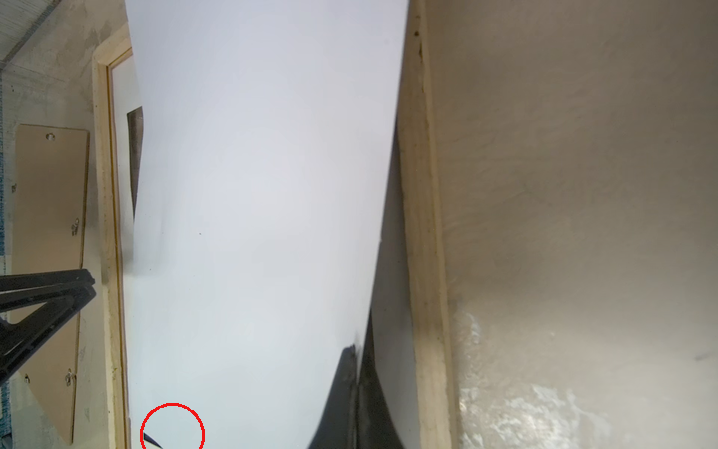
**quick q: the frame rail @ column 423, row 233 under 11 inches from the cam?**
Yes

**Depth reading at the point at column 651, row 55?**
About 3.8 inches.

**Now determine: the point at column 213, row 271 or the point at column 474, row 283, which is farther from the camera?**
The point at column 213, row 271 is the farther one.

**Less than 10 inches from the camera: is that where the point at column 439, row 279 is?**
Yes

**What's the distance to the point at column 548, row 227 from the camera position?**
4.3 inches from the camera.

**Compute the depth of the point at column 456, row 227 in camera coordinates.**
I'd say 5.0 inches.

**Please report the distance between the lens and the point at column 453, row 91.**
The point at column 453, row 91 sits about 5.0 inches away.

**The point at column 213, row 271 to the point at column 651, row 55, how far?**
~8.9 inches

